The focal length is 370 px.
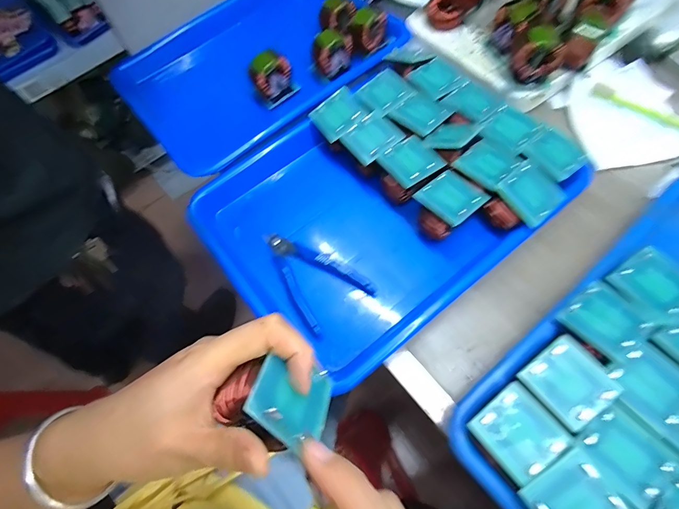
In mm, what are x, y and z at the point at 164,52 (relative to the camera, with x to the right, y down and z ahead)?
(-244, -283, 509)

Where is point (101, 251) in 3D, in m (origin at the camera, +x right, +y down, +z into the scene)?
(-0.290, -0.003, 0.442)

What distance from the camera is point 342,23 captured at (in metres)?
0.471

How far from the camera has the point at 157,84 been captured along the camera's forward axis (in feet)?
1.717

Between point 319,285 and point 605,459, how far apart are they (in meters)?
0.238

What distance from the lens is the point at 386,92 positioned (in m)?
0.387

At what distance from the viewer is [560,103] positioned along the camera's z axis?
1.381ft

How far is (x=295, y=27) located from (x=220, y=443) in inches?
24.32

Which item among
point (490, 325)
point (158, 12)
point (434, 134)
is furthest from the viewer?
point (158, 12)

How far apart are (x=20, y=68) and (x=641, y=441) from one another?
4.658 ft

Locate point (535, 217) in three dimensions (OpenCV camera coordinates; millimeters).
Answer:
(165, -31, 313)

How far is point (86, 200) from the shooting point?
0.416 meters

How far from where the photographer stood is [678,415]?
0.236 meters

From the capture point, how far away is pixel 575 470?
0.228 m

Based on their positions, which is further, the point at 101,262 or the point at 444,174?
the point at 101,262

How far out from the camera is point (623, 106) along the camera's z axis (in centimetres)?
40.5

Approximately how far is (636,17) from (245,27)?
19.81 inches

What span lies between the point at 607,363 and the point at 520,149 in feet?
0.622

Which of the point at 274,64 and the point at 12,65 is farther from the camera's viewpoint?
the point at 12,65

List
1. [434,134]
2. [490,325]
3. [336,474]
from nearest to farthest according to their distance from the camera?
1. [336,474]
2. [490,325]
3. [434,134]

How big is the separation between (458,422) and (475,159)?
0.227 metres

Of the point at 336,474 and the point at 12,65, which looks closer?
the point at 336,474

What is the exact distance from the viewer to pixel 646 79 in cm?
42.0
